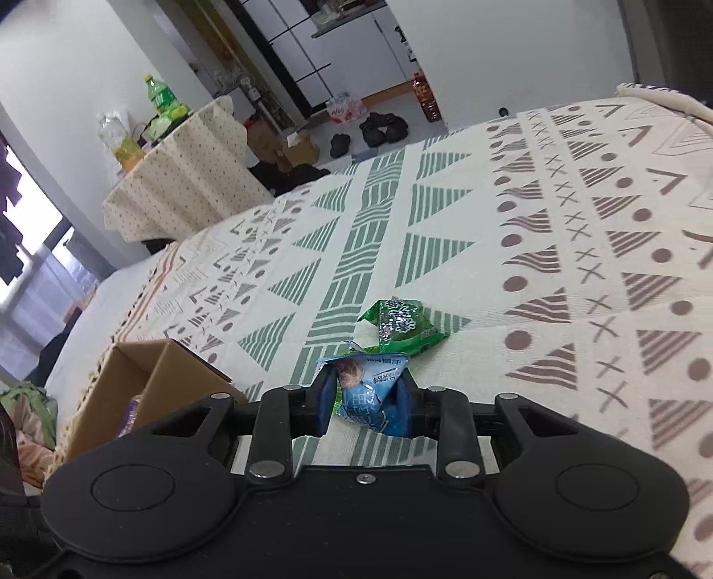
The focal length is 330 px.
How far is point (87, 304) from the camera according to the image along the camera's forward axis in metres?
1.060

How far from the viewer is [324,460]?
20.2 cm

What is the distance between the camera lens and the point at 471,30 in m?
0.893

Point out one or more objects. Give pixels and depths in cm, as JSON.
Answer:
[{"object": "floor", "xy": [402, 107], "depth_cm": 192.6}, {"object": "blue snack packet", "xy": [370, 392], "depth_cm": 12.2}]

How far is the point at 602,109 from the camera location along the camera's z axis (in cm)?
28.5

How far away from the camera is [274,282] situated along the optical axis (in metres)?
0.396

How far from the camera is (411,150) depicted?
0.439 m

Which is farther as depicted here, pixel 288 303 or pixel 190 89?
pixel 190 89

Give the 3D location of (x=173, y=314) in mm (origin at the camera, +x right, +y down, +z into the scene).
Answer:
(-325, 37, 496)

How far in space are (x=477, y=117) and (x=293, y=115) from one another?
231.0 cm

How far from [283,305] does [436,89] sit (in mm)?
1204

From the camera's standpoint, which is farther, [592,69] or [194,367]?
[592,69]

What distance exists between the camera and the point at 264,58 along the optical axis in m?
2.459

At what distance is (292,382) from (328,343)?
46 millimetres

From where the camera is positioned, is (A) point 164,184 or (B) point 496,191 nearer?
(B) point 496,191

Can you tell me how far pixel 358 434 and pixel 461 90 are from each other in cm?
133.6

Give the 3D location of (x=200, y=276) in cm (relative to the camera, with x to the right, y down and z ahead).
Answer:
(-29.8, -2.9, 54.9)

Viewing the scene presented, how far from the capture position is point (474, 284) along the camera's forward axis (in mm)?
242
